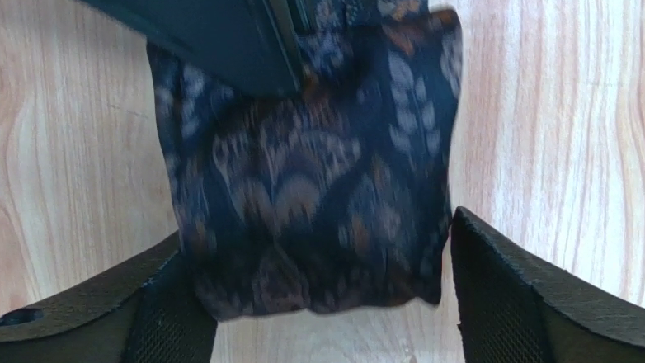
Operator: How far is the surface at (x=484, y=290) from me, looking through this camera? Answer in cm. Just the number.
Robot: 11.4
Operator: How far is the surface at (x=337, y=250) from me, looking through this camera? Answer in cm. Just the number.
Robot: 10.9
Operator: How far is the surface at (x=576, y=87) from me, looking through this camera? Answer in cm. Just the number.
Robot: 14.7
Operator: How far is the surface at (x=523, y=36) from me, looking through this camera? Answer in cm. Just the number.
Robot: 14.5
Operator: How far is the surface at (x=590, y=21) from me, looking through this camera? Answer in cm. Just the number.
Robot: 14.3
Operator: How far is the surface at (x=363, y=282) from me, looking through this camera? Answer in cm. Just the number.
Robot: 11.2
